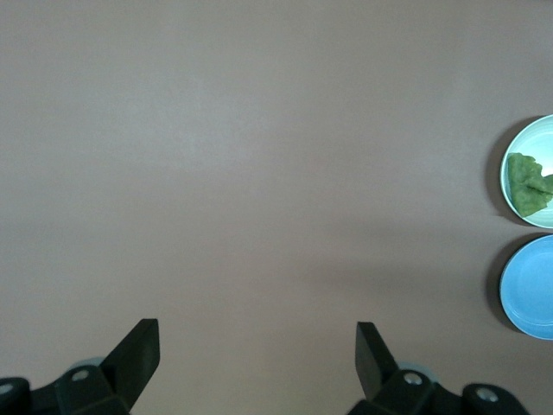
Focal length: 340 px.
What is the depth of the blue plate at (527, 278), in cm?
64.1
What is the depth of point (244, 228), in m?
0.624
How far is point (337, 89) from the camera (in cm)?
59.4
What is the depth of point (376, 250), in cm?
62.3
